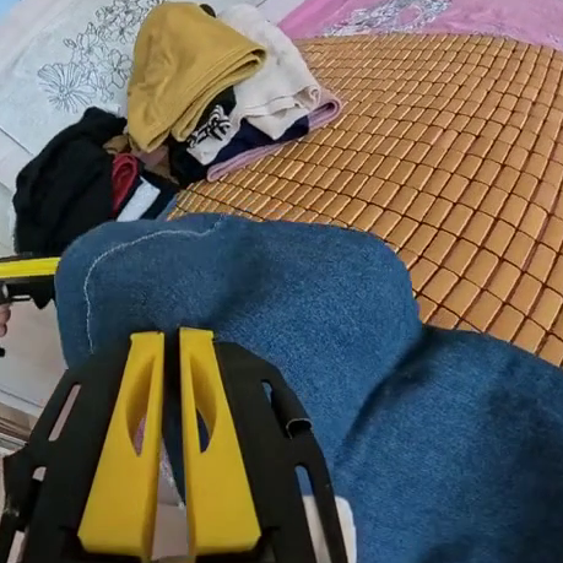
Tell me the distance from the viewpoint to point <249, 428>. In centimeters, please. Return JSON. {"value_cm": 7.8}
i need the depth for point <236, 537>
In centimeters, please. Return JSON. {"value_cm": 5.3}
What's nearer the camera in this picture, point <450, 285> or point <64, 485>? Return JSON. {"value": "point <64, 485>"}
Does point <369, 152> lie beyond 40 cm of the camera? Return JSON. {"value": true}
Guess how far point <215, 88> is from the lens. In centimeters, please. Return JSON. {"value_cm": 55.0}
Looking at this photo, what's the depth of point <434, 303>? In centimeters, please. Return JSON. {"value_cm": 36.4}
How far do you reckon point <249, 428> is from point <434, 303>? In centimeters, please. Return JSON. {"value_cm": 33.4}
